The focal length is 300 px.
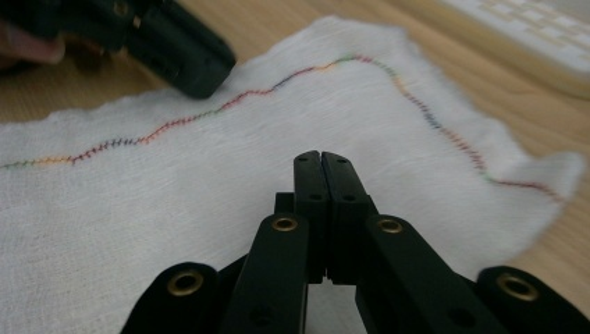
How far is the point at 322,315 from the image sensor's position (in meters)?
0.101

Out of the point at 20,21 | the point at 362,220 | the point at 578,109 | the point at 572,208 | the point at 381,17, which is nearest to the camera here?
the point at 362,220

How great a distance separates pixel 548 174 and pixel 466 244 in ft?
0.191

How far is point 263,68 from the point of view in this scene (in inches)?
6.83

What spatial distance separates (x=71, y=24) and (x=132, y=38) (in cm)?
2.1

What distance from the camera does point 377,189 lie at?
13.2 cm

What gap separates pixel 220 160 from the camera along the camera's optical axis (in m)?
0.139

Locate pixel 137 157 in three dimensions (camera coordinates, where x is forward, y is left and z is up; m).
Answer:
(0.137, 0.072, 0.004)

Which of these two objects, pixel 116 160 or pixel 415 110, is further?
pixel 415 110

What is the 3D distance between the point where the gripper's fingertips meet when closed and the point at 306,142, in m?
0.038

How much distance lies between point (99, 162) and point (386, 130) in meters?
0.135

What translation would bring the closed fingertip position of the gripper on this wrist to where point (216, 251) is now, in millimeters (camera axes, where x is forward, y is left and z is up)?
(3, 39, -26)

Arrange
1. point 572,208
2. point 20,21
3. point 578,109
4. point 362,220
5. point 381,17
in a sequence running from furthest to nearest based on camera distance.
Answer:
point 381,17 → point 578,109 → point 572,208 → point 20,21 → point 362,220

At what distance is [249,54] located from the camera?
0.590ft

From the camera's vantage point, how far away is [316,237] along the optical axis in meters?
0.077

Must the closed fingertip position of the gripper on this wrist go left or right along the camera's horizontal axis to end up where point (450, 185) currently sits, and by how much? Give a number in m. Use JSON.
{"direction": "right", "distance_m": 0.060}

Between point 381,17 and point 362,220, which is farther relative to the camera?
point 381,17

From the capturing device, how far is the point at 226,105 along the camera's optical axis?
0.158 m

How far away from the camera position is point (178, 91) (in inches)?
5.78

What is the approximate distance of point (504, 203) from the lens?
0.425 feet

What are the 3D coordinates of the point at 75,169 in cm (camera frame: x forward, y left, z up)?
(13.3, 9.7, -0.1)

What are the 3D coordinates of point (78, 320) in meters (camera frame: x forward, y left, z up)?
(0.100, 0.072, -0.052)

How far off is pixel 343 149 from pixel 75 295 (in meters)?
0.119

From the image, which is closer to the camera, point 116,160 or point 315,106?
point 116,160

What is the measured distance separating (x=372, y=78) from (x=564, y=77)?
10.2 cm

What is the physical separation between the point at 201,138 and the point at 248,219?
0.161ft

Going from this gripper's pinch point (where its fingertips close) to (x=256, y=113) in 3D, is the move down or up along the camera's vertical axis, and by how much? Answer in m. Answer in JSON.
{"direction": "up", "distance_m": 0.034}
